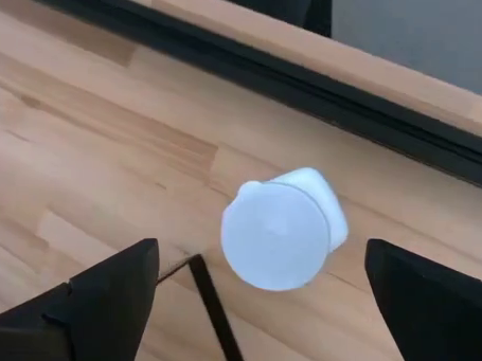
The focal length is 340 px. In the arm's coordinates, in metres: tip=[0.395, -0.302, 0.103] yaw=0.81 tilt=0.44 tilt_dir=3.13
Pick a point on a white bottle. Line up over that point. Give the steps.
White bottle: pixel (284, 221)
Where the gripper would land: (274, 243)
Offset right in the image ≈ 0.004 m
Offset up in the image ≈ 0.008 m
Image right, in the arm's axes = (cos(yaw), sin(yaw)) = (cos(0.81), sin(0.81)) = (0.689, 0.724)
Image up, in the arm's axes = (-sin(yaw), cos(yaw)) = (-0.724, 0.689)
Move = offset right * image right + offset up * image up = 0.004 * (0.689, 0.724) + 0.008 * (-0.724, 0.689) = (-0.003, 0.008) m
Target = tip + move = (0.395, -0.302) + (-0.003, 0.008) = (0.392, -0.294) m
Length of the move = sqrt((-0.003)^2 + 0.008^2) = 0.009 m
Already lined up (within 0.02 m)? 0.009 < 0.02, so yes
